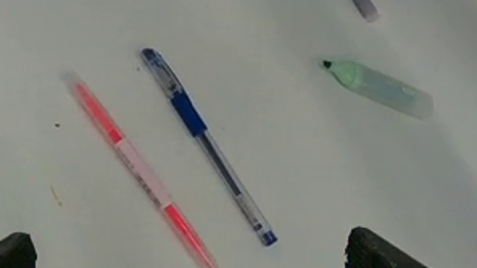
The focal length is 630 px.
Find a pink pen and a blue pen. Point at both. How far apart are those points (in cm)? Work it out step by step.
Pink pen: at (99, 115), depth ≈ 38.2 cm
Blue pen: at (157, 65), depth ≈ 42.0 cm
Difference across the image ≈ 4.9 cm
Depth difference = 42.0 - 38.2 = 3.8 cm
Distance = sqrt(difference across the image^2 + depth difference^2) = sqrt(4.9^2 + 3.8^2) = 6.2 cm
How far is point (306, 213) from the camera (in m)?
0.424
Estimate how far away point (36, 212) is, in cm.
34.3
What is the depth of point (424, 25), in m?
0.583
